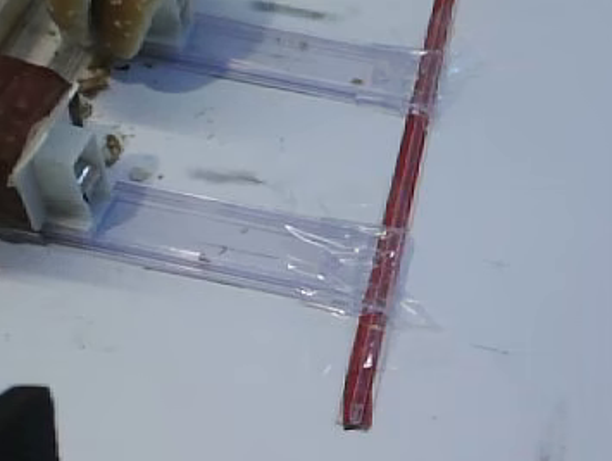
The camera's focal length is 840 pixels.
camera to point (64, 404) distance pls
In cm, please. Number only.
30.3
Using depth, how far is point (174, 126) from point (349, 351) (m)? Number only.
0.133
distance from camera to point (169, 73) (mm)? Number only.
397
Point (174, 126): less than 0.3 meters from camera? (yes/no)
No.
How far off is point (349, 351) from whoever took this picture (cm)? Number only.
31.6
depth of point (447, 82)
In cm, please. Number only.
39.7
